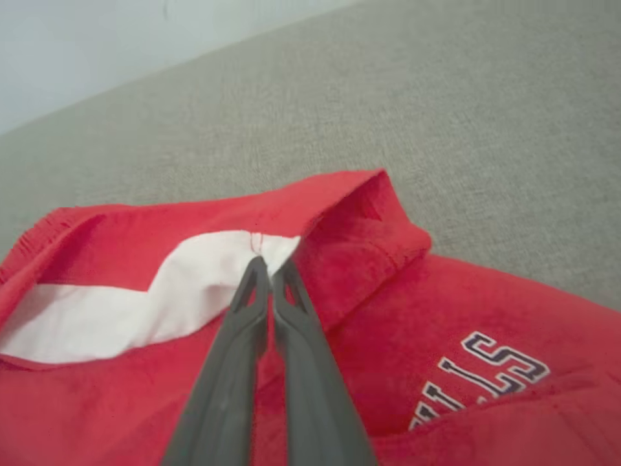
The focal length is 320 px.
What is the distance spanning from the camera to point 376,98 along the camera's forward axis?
0.208 metres

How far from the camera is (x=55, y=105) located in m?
0.481

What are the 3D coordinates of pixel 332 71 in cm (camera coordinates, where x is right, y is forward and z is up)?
(1.5, 23.4, 11.4)

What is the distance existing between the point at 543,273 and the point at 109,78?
57.7 centimetres

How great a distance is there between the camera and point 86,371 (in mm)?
130

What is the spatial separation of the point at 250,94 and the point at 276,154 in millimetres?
73

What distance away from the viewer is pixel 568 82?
187 millimetres

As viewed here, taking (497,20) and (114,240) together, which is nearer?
(114,240)

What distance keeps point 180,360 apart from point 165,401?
0.017 meters

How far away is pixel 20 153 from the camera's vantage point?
0.278 metres

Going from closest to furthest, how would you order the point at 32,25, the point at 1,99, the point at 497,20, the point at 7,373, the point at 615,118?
the point at 7,373 → the point at 615,118 → the point at 497,20 → the point at 32,25 → the point at 1,99

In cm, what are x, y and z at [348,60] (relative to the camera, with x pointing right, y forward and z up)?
(2.6, 23.8, 12.3)

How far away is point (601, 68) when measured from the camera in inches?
7.45

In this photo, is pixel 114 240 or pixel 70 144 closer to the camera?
pixel 114 240

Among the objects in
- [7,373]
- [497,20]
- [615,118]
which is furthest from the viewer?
[497,20]

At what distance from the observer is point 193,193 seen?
19.4 cm

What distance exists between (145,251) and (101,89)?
1.528 ft

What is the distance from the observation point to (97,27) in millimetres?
412

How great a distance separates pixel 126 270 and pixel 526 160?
20.4cm

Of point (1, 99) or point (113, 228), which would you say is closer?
point (113, 228)

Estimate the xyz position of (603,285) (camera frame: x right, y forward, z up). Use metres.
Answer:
(0.115, 0.129, -0.021)

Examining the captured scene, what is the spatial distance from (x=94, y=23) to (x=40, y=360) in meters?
0.466

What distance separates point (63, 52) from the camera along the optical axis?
1.397 ft
